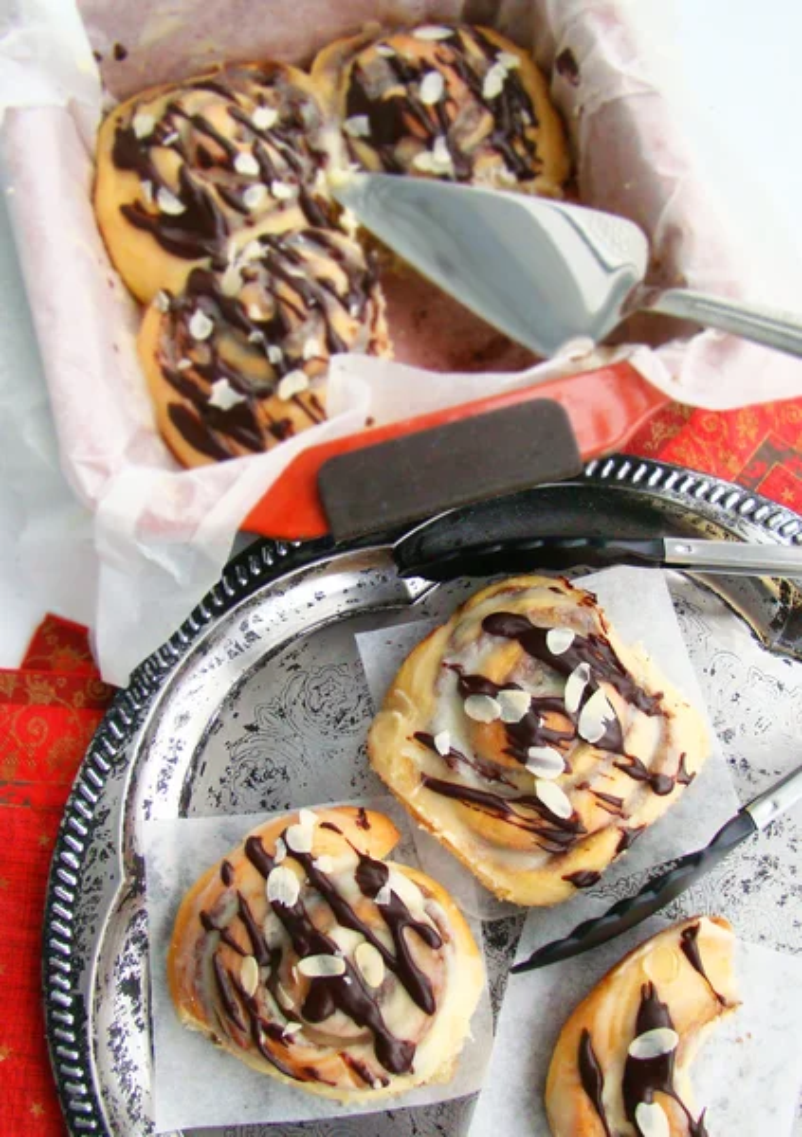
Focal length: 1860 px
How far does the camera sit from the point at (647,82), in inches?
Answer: The point at (647,82) sits about 26.5 inches away.
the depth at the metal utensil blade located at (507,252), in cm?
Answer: Its depth is about 68.3 centimeters.
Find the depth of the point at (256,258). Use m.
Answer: Its depth is about 0.677 meters.
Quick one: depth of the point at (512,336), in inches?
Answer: The camera is 27.7 inches from the point at (512,336).
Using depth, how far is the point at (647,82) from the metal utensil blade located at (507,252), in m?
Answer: Straight line: 0.079 meters.
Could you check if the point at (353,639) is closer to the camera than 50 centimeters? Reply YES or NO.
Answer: NO.
